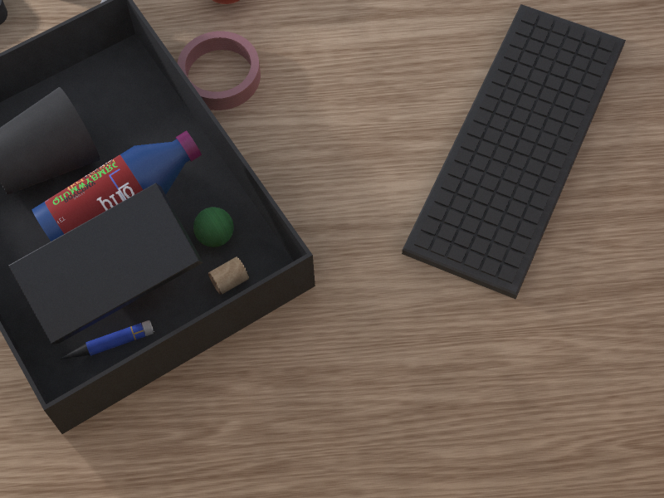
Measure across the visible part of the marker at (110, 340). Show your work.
Real span ≈ 9.7 cm
Opposite edges: (61, 358), (151, 326)
Apparent span = sqrt((151 - 61)^2 + (358 - 326)^2) = 96 px
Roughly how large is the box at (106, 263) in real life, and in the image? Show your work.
Real span ≈ 16.7 cm
Opposite edges: (30, 306), (180, 222)
Apparent span = sqrt((180 - 30)^2 + (306 - 222)^2) = 172 px
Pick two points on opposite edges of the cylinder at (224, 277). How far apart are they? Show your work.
Real span ≈ 3.6 cm
Opposite edges: (213, 284), (244, 266)
Apparent span = sqrt((244 - 213)^2 + (284 - 266)^2) = 36 px
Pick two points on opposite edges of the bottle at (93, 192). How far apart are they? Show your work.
Real span ≈ 17.8 cm
Opposite edges: (35, 216), (199, 150)
Apparent span = sqrt((199 - 35)^2 + (216 - 150)^2) = 177 px
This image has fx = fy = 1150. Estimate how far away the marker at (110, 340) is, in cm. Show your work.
Distance from the camera = focal length * real span / apparent span = 1150 * 9.7 / 96 = 116.2 cm
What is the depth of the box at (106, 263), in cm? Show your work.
Distance from the camera = focal length * real span / apparent span = 1150 * 16.7 / 172 = 111.7 cm
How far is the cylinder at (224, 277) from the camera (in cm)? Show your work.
Distance from the camera = focal length * real span / apparent span = 1150 * 3.6 / 36 = 115.0 cm
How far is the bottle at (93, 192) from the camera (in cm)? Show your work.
Distance from the camera = focal length * real span / apparent span = 1150 * 17.8 / 177 = 115.6 cm
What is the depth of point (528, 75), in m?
1.321
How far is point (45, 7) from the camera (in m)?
1.399
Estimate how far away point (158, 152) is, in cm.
118.0
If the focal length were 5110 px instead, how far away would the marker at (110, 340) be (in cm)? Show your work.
Distance from the camera = focal length * real span / apparent span = 5110 * 9.7 / 96 = 516.3 cm
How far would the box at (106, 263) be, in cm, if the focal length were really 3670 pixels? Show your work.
Distance from the camera = focal length * real span / apparent span = 3670 * 16.7 / 172 = 356.3 cm
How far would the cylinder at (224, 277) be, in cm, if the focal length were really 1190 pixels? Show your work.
Distance from the camera = focal length * real span / apparent span = 1190 * 3.6 / 36 = 119.0 cm
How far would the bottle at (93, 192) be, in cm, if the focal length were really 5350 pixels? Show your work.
Distance from the camera = focal length * real span / apparent span = 5350 * 17.8 / 177 = 538.0 cm
